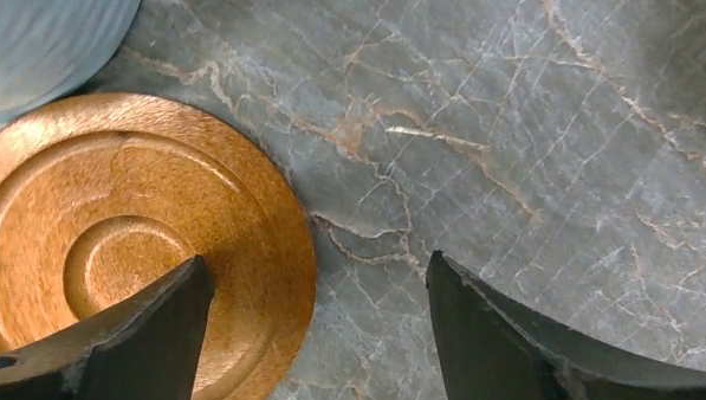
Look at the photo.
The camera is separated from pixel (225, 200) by 0.15 meters.
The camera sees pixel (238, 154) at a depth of 0.15 meters.
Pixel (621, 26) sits 0.17 meters from the camera.
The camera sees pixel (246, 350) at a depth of 0.16 meters.
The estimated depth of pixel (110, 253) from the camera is 0.15 meters.
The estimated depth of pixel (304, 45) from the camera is 0.15 meters.
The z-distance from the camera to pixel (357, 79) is 0.16 meters.
